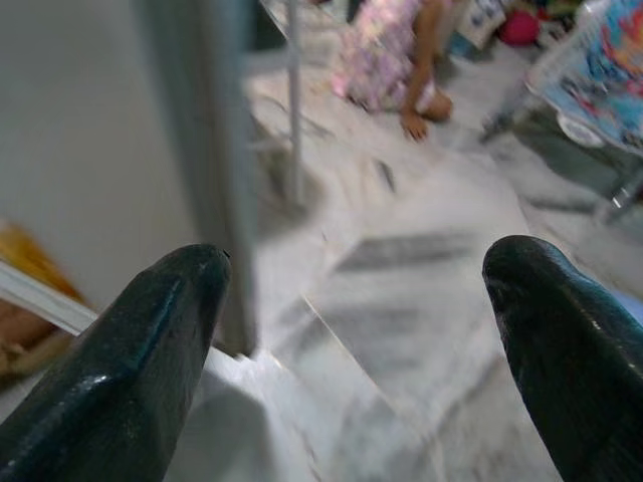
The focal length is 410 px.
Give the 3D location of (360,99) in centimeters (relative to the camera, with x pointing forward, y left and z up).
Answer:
(117.2, -11.3, 39.6)

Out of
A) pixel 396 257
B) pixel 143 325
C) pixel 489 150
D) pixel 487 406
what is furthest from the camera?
pixel 489 150

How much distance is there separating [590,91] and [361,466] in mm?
1089

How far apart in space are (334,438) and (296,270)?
1.103 ft

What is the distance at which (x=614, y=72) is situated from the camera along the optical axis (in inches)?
45.84

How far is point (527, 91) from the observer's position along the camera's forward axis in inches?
44.22

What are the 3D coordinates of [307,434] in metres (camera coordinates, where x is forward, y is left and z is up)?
(0.719, 0.023, -0.348)

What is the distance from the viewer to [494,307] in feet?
0.327

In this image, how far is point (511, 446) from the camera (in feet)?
2.466

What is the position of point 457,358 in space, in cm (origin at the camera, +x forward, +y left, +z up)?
(82.7, -27.8, -24.8)

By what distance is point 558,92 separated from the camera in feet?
3.399

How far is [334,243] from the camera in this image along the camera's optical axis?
930mm

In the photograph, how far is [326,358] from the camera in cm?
79.6

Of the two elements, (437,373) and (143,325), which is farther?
(437,373)

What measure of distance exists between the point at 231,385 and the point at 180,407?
0.734 metres

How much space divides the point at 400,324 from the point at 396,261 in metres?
0.148

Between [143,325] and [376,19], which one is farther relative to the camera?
[376,19]

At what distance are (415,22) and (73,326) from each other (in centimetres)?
96.8

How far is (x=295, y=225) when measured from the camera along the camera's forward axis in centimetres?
94.3

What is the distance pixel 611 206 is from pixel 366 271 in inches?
27.64

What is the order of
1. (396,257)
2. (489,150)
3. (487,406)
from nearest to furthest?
1. (487,406)
2. (396,257)
3. (489,150)

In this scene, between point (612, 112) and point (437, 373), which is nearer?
point (437, 373)

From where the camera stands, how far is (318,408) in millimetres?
746
